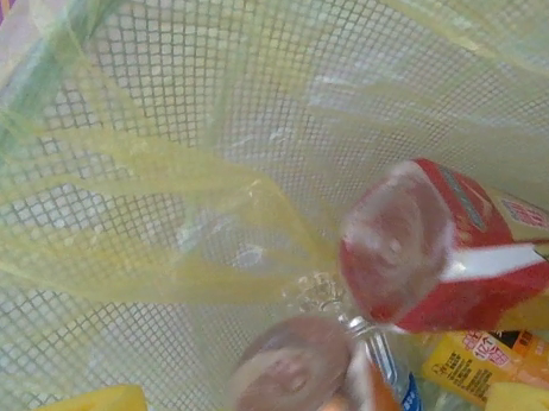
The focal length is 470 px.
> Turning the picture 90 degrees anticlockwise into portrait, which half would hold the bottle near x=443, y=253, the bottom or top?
top
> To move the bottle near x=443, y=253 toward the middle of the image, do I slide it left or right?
left
